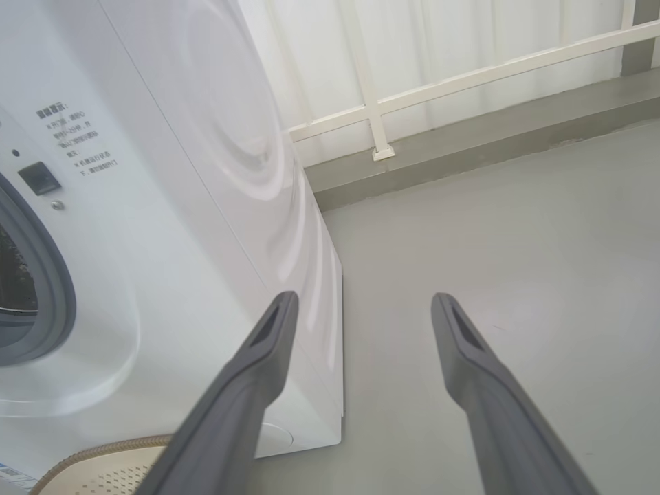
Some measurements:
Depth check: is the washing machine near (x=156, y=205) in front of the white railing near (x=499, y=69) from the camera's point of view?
yep

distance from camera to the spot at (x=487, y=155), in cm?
about 102.5 centimeters

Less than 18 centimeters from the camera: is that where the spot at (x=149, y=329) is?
nope

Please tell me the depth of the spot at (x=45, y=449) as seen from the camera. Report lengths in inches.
about 18.8 inches

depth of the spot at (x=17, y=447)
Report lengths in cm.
about 47.3 centimeters

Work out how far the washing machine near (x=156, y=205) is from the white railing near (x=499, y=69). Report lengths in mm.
about 1140 millimeters

